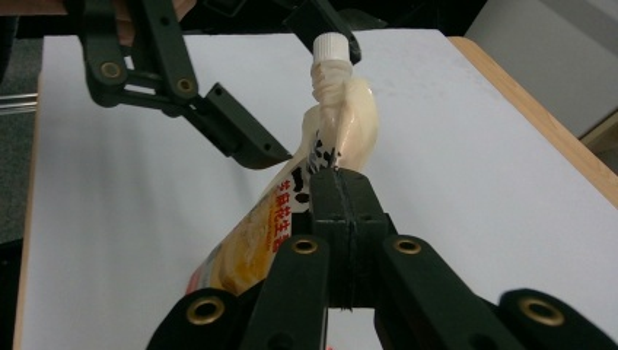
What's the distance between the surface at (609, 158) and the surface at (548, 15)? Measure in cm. approximately 70.0 cm
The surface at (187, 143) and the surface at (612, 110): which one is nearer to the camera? the surface at (187, 143)
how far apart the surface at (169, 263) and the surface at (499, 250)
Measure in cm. approximately 26.0 cm
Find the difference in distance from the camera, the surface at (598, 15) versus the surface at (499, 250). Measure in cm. approximately 81.2 cm
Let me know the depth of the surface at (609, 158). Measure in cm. approximately 138.3 cm
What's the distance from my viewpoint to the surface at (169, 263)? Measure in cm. approximately 21.1 cm
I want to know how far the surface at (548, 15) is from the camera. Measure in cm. approximately 119.5 cm
